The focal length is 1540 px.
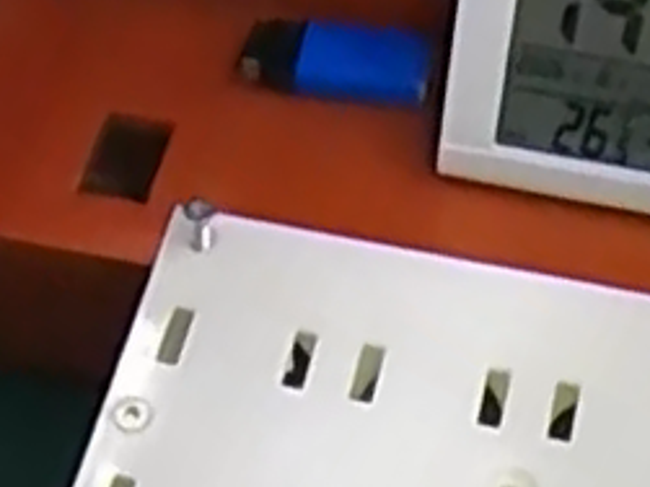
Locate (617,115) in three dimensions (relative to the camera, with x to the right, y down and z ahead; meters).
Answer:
(0.081, -0.036, 0.424)

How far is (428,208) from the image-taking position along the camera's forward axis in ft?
1.51

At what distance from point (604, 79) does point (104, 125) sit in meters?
0.15

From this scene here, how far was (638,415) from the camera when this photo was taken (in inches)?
12.61

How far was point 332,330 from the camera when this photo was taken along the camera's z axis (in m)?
0.34

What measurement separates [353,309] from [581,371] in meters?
0.05

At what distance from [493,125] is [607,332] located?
113 millimetres

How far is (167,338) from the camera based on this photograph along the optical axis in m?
0.34

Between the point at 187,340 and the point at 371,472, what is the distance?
0.166 ft

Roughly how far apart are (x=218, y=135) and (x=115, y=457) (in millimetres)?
168

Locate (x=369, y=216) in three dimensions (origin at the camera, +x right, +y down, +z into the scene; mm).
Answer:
(13, -8, 462)

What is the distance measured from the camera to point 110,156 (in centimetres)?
46.5

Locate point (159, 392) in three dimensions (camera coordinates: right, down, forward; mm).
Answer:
(-35, 32, 328)

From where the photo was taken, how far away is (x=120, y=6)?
486 mm

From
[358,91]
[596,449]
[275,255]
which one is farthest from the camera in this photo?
[358,91]

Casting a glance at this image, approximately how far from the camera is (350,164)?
18.32 inches

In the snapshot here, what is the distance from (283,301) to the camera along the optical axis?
340mm

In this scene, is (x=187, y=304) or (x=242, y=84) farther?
(x=242, y=84)

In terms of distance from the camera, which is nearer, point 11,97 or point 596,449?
point 596,449

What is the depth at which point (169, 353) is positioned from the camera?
0.33m

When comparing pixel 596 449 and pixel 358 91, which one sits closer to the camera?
pixel 596 449

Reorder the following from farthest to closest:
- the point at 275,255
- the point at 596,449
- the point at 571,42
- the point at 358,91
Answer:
the point at 358,91
the point at 571,42
the point at 275,255
the point at 596,449
